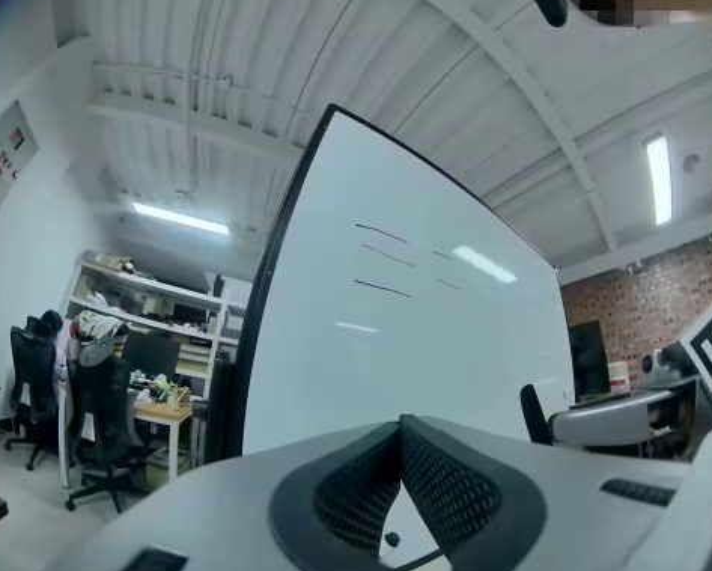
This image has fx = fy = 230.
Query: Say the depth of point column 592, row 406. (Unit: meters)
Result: 0.097m
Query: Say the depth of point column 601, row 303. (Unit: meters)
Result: 1.734m
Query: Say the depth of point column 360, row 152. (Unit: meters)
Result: 0.463m
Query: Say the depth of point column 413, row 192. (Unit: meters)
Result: 0.496m
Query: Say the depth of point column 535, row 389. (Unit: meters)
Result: 0.139m
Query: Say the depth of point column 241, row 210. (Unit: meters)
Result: 2.630m
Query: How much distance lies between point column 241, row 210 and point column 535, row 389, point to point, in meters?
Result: 3.082m
